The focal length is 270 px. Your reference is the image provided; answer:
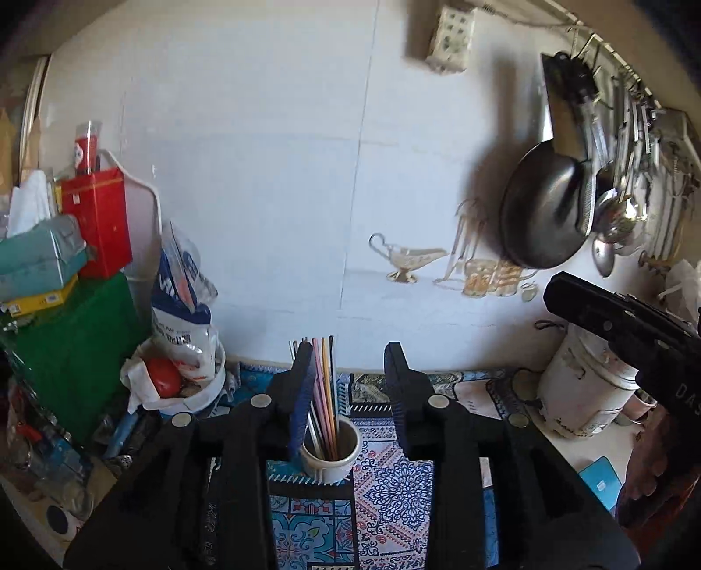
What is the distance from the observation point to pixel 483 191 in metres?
0.39

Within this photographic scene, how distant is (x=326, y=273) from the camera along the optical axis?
0.45 m

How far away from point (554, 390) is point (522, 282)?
10.82 inches

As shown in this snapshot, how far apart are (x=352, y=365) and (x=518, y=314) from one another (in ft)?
1.23

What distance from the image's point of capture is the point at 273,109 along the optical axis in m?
0.32

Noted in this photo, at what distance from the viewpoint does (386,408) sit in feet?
1.68

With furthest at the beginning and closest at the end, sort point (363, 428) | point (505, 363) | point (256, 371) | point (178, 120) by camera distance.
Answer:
point (505, 363) > point (256, 371) > point (363, 428) > point (178, 120)

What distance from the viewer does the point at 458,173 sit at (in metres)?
0.37

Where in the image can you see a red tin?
(99, 224)

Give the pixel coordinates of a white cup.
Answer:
[329,456]

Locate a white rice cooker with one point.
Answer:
[582,390]

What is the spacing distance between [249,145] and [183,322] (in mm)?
279

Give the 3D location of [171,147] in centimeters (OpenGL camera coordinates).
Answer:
(-29.6, 22.3, -33.1)

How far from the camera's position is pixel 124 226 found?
372 millimetres

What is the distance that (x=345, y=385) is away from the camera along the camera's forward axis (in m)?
0.56

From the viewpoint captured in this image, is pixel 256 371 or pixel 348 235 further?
pixel 256 371

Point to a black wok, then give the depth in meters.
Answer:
(543, 206), 0.318 meters

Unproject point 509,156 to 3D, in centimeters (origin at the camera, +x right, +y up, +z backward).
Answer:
(26.3, 20.8, -35.5)

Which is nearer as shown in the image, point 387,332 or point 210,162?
point 210,162

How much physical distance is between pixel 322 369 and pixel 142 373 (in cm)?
29.8

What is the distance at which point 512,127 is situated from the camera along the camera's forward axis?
1.084 ft
